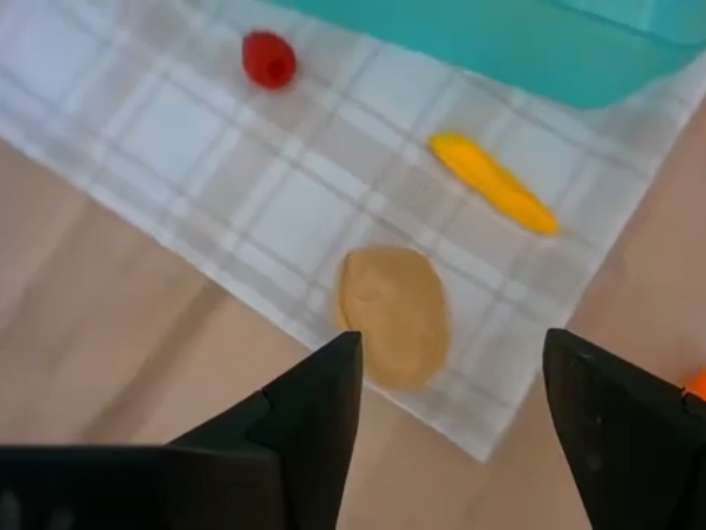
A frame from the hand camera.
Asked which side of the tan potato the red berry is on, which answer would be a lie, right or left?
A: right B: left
A
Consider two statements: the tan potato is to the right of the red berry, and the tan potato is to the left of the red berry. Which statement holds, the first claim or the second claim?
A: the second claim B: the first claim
B
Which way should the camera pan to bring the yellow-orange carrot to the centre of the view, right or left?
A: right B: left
A
